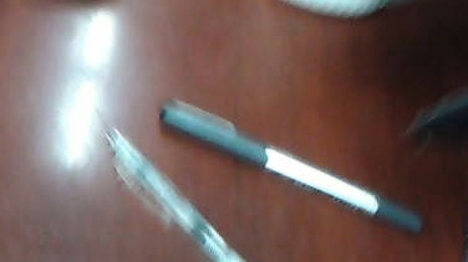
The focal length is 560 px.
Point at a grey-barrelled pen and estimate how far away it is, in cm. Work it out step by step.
Position in the image: (192, 121)
Edge pixels: (163, 108), (422, 224)
Span in pixels = sqrt((422 - 163)**2 + (224 - 108)**2) = 284 px
Real span ~ 13.8 cm
Distance = focal length * real span / span in pixels = 560 * 13.8 / 284 = 27.2 cm
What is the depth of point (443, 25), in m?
0.35
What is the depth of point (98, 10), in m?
0.33
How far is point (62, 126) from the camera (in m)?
0.29
